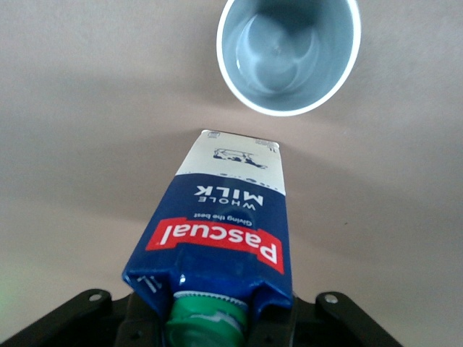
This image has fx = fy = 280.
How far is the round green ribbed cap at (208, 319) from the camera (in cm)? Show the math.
Actual size ~ 2.6 cm
Edge pixels: (169, 319), (246, 319)
Apparent size = 246 - 169 = 77 px
Distance from the camera = focal length * actual size / apparent size = 280 * 2.6 / 77 = 9.5 cm
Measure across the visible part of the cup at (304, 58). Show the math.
Actual size ~ 7.8 cm
Edge pixels: (218, 58), (355, 58)
Apparent size = 355 - 218 = 137 px
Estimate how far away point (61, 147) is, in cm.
30.2
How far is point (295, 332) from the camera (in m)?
0.094
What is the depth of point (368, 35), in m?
0.236
